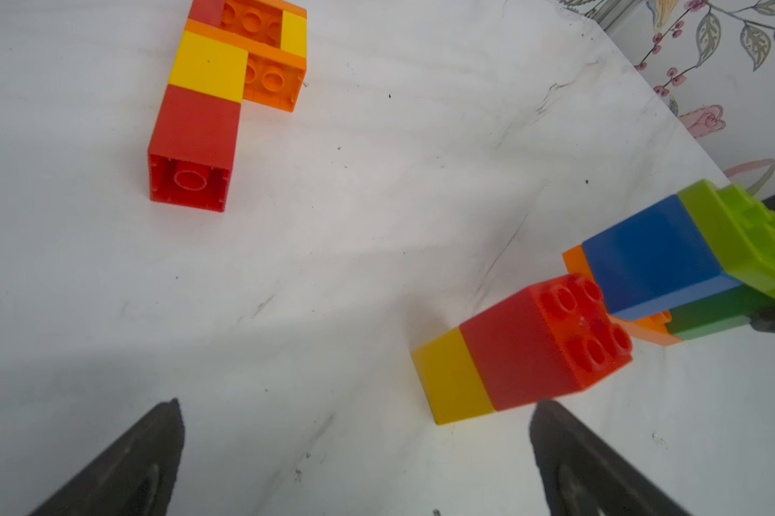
With respect to the yellow brick at x=458, y=399, the fingertips show up on the left side of the frame.
Since the yellow brick at x=458, y=399 won't move, the blue brick at x=657, y=269 must go to the left in the image to meet it.
To be in the horizontal centre of the wrist-camera image, the red lego brick at x=545, y=341 would need to be nudged to the left.
